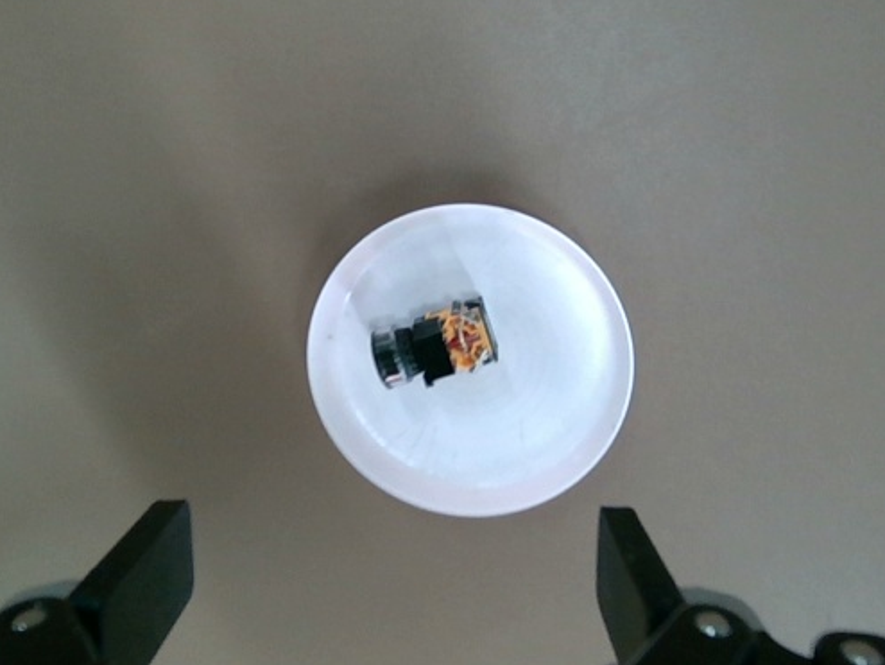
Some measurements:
**Edge to edge, how wide is the white round plate?**
18.6 centimeters.

**What is the distance between the camera and the white round plate?**
41.5 centimeters.

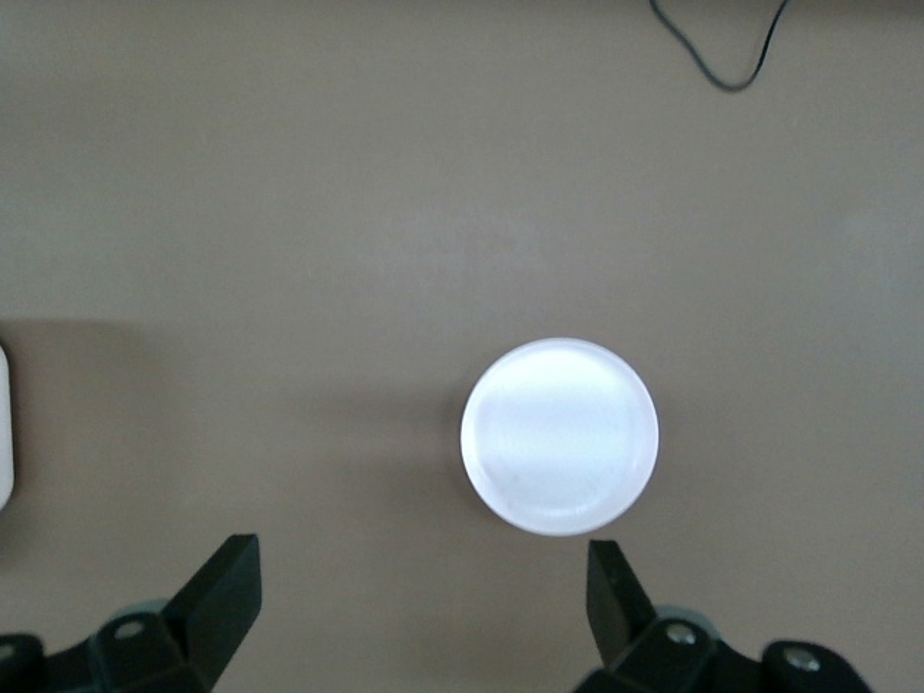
**Edge to edge, how wide is the white plate at x=559, y=419?**
18.6 centimeters.

**What is the distance between the camera and the white plate at x=559, y=419?**
53.6 centimeters.

